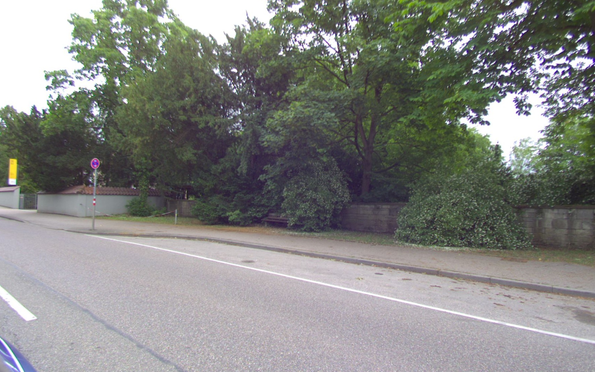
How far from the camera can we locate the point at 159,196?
2678cm

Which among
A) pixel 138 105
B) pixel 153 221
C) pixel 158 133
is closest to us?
pixel 138 105

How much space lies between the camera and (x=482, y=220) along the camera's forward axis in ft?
35.9

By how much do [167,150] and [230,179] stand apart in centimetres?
354

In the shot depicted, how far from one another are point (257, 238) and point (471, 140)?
10.7 m

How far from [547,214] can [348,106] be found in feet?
24.2

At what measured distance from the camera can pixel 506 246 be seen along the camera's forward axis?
1076 centimetres

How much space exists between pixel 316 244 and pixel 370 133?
7.30 m

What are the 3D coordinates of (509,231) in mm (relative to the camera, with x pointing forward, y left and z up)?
(10655, -6371, -1321)

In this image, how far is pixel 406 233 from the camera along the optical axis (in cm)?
1197

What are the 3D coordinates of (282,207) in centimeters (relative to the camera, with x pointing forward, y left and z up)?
(1458, 63, -86)

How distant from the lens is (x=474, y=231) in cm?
1100

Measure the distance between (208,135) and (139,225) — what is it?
18.7 ft

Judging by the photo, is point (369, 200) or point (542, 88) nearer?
point (542, 88)

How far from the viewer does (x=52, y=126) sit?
22.8m

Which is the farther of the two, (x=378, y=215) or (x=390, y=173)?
(x=390, y=173)

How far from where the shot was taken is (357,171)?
1721cm

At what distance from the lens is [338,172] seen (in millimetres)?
17658

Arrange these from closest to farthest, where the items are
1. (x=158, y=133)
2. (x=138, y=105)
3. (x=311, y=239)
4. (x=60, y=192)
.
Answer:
(x=311, y=239)
(x=138, y=105)
(x=158, y=133)
(x=60, y=192)

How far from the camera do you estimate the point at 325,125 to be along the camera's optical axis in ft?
37.2

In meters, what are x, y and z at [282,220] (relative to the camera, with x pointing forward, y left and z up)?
(16.92, 0.73, -1.61)

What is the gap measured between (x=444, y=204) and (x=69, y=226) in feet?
55.4

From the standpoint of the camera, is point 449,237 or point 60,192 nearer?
point 449,237
